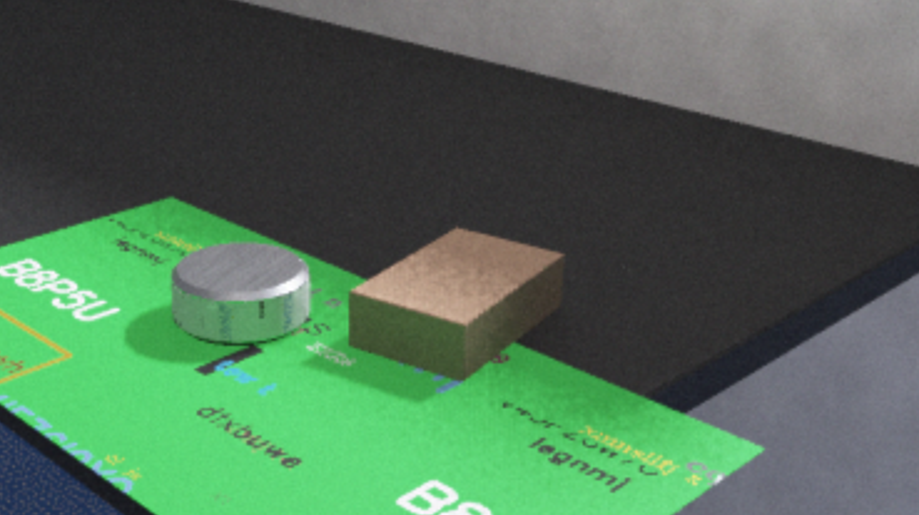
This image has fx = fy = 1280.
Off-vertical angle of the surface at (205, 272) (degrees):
90
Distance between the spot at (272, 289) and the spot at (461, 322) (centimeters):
11.8
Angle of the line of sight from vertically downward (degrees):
67
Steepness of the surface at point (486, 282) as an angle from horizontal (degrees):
0
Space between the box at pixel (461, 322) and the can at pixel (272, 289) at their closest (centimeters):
3.5
